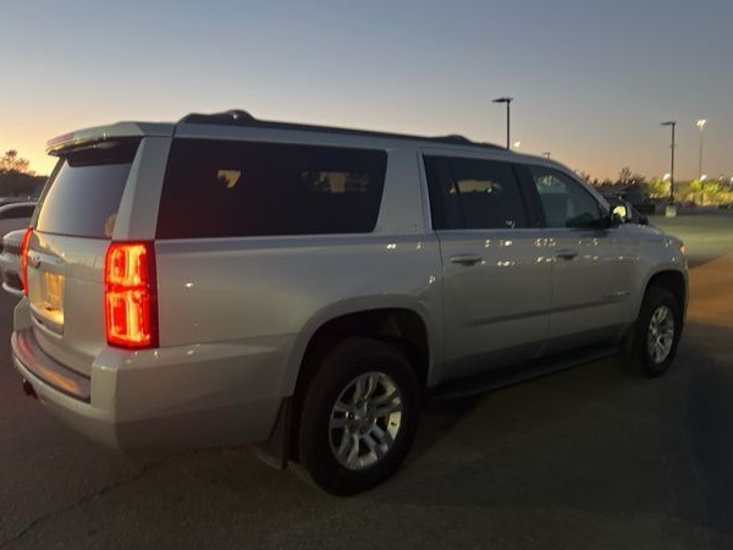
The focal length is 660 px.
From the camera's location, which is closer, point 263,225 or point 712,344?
point 263,225

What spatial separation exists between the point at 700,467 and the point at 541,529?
1335mm

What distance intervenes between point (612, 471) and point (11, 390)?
178 inches

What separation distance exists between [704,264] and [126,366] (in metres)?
15.2

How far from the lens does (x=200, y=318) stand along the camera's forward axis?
2946 mm

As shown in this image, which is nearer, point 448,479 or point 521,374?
point 448,479

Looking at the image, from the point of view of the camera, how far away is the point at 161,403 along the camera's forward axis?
292 cm

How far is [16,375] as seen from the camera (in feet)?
18.7

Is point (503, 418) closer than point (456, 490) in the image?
No

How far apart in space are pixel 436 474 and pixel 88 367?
2012mm

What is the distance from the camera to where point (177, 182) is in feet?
9.89

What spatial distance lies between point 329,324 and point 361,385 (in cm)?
40

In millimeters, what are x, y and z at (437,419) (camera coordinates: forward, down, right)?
(4774, 1040, 513)

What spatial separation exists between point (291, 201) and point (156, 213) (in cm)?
73

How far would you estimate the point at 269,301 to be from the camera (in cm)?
312

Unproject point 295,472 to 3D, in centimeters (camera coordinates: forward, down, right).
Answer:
(377, 112, -41)

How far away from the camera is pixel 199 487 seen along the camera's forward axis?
12.1 ft

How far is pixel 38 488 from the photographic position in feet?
11.8

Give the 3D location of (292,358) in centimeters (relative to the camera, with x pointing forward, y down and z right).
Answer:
(324, 41, -36)

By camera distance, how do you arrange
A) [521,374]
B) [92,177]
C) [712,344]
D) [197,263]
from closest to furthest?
[197,263]
[92,177]
[521,374]
[712,344]

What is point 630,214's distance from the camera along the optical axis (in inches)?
226

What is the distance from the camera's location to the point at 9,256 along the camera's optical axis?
8.63 meters

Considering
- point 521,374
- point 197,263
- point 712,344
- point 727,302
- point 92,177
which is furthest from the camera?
point 727,302
